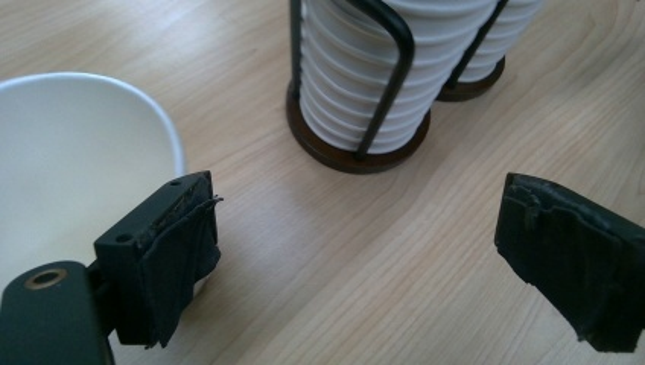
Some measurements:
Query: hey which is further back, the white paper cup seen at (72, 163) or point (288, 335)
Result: point (288, 335)
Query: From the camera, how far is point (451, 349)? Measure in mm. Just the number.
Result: 189
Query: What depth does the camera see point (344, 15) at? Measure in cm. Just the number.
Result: 13.4
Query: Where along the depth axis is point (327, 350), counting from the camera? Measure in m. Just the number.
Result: 0.182
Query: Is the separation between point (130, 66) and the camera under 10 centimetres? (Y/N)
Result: N
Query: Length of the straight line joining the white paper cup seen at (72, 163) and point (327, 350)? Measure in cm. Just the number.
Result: 15.5
